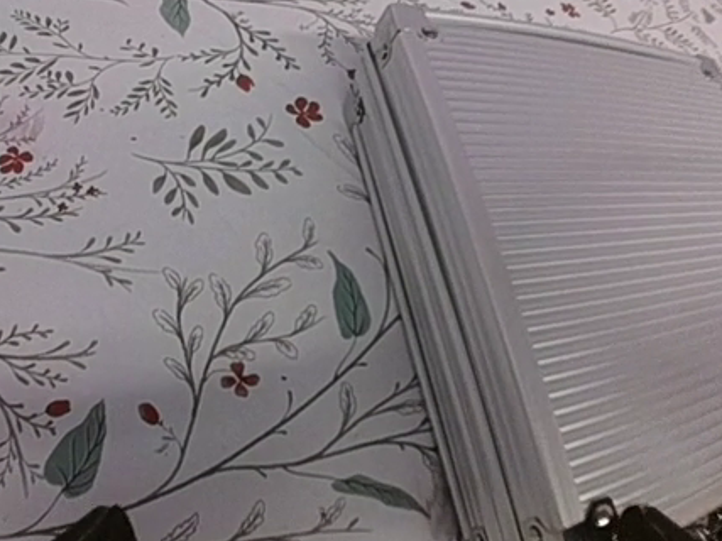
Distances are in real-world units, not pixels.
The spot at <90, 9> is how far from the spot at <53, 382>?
18.6 cm
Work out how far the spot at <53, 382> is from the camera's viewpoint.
17.2 cm
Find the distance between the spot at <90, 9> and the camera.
24.6 cm
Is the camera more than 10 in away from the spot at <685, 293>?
No
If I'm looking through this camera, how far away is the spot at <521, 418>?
14.8 cm
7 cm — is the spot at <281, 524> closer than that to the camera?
No
